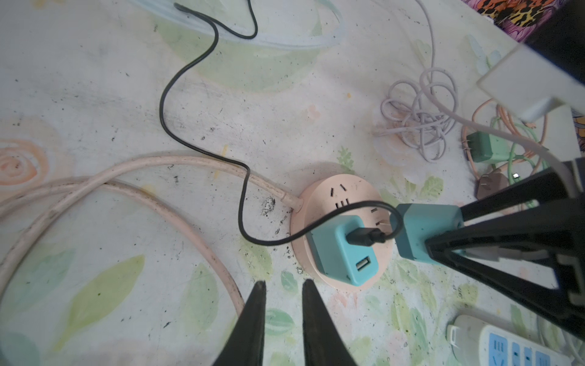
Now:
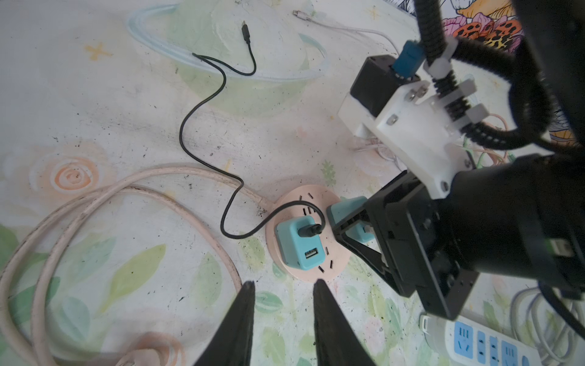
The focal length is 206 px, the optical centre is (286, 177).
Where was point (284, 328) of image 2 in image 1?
[295, 351]
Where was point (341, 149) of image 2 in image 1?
[360, 134]
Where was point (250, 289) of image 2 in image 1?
on the gripper
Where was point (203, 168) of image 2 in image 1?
[195, 155]
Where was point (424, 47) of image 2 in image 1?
moved
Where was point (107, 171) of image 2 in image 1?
[61, 160]
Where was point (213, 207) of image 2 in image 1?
[207, 206]
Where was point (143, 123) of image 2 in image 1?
[111, 95]
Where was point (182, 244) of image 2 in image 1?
[167, 254]
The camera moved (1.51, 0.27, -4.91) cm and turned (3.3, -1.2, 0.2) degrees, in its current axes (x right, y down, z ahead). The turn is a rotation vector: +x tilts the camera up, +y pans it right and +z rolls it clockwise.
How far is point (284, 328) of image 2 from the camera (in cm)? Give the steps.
Match in image 1: (295, 351)
Lens distortion: small, but non-square pixels can throw off triangulation
Depth ≈ 22.2 cm
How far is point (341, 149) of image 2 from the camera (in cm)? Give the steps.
Match in image 1: (360, 134)
Lens distortion: small
Corrected for the turn = (360, 134) rotated by (-3.3, 1.2, -0.2) degrees = (364, 146)
Disparity in x = 364 - 341 = 23 px
Pixels from centre = 364 - 286 = 78 px
Depth = (focal length * move right - pixels from centre * move ahead) / disparity = (206 * 1.51 - 78 * (-4.91)) / 23 = (311.06 - (-382.98)) / 23 = 694.04 / 23 = 30.2 cm
